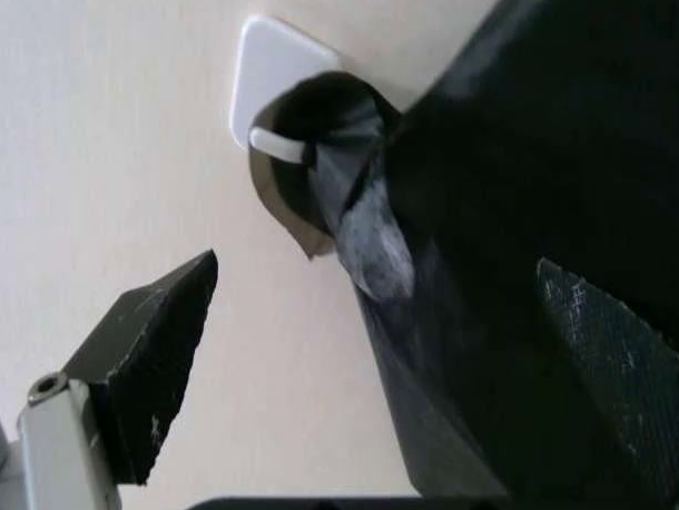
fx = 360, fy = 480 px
Measured from the camera, the closer of the surface at x=230, y=412 and the surface at x=45, y=145 is the surface at x=45, y=145.
Measured from the camera, the closer of the surface at x=445, y=129 and the surface at x=236, y=457 is the surface at x=445, y=129.
Measured from the camera, the closer of the surface at x=295, y=341 and the surface at x=446, y=66 is the surface at x=446, y=66.
Measured from the camera, the surface at x=342, y=300 is 20.4 centimeters away.
The 3D distance between the surface at x=342, y=300 and the surface at x=45, y=145 comes to 19.0 centimeters.
